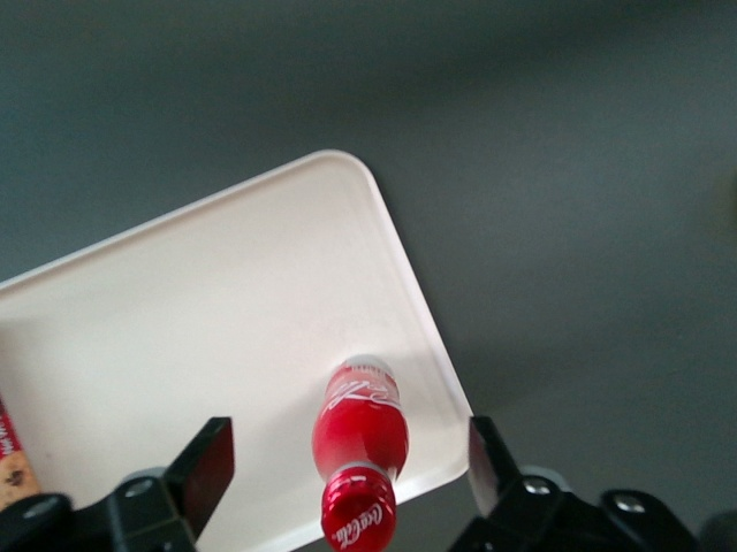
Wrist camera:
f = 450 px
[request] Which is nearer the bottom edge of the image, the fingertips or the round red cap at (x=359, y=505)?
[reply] The round red cap at (x=359, y=505) is nearer the bottom of the image than the fingertips.
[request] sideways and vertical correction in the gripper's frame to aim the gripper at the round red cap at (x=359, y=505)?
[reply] Move 0.4 centimeters right and 3.6 centimeters down.
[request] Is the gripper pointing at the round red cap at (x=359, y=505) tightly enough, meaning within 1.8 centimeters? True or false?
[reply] false
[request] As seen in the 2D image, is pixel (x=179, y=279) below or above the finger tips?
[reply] In the 2D image, pixel (x=179, y=279) is above the finger tips.
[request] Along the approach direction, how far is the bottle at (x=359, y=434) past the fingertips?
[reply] Something like 5.5 centimeters.
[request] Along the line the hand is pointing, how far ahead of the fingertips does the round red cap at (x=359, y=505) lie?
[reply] I'd say 1.0 centimeters.
